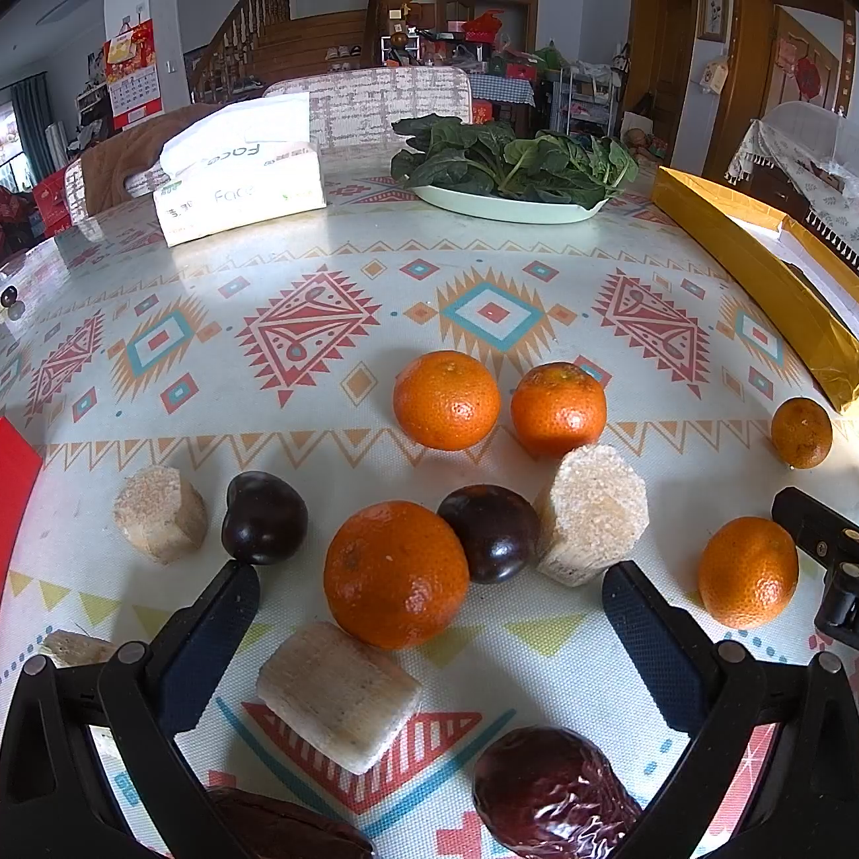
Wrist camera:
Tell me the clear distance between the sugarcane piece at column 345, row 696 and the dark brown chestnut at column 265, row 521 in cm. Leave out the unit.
2.5
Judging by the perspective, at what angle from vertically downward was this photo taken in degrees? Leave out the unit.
38
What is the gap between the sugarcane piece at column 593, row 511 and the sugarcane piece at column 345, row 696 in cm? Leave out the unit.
4.7
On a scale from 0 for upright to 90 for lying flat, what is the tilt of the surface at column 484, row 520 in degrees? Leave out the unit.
82
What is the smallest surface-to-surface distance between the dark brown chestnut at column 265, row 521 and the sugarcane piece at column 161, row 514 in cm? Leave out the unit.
1.8
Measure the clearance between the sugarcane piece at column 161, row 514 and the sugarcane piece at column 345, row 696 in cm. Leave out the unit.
5.2
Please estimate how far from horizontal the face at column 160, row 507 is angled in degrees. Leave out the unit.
5
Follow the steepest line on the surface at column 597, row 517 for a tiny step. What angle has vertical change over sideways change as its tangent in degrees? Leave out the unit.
14
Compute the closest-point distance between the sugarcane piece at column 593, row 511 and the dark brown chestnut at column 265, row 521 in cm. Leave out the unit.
6.4
